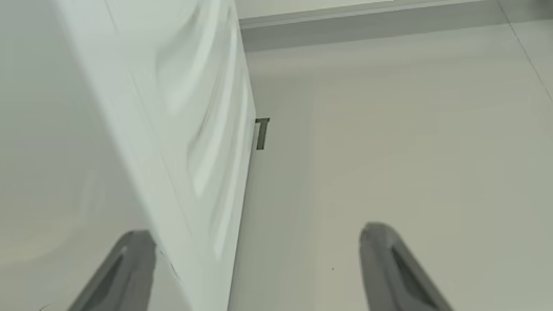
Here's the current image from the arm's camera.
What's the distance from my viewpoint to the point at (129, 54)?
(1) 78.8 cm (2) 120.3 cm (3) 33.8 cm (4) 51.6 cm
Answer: 3
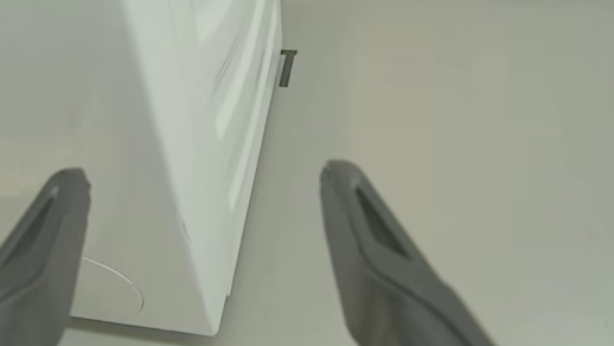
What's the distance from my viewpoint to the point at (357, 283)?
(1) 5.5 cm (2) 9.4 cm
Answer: 2
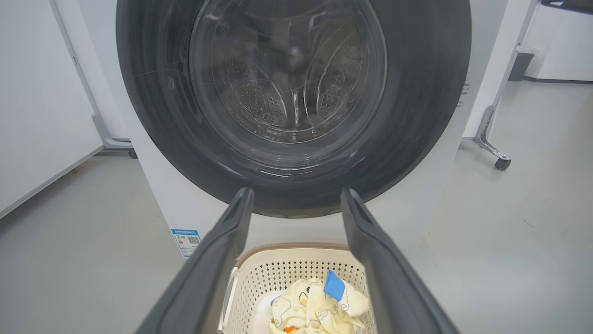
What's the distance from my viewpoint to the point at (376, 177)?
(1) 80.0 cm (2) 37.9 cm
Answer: 2
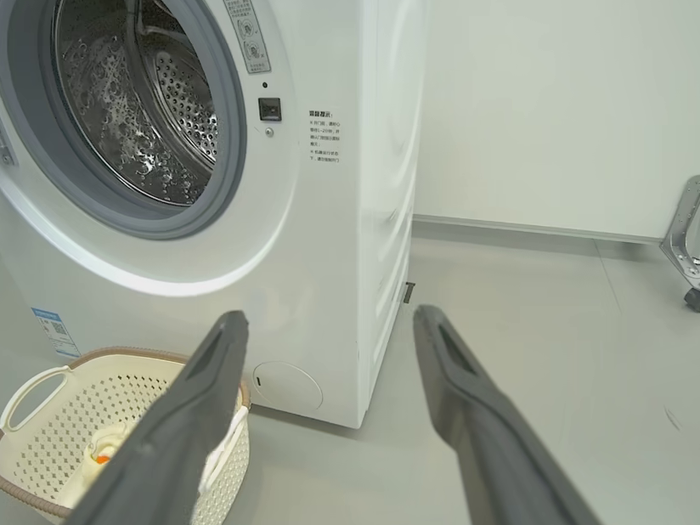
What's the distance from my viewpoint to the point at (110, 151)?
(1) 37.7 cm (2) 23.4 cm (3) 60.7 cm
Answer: 3
